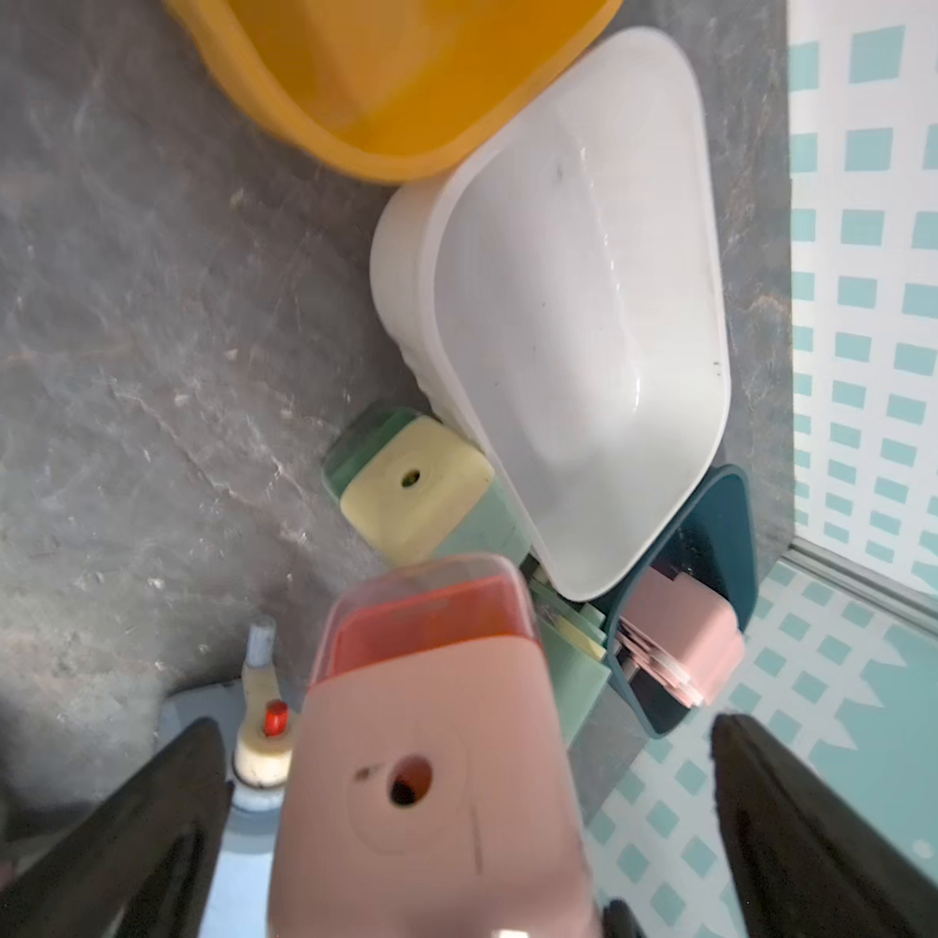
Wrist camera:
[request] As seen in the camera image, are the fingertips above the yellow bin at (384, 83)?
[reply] no
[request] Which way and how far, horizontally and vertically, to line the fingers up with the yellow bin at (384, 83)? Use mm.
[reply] left: 29mm / up: 117mm
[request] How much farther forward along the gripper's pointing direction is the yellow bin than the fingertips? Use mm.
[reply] 179mm
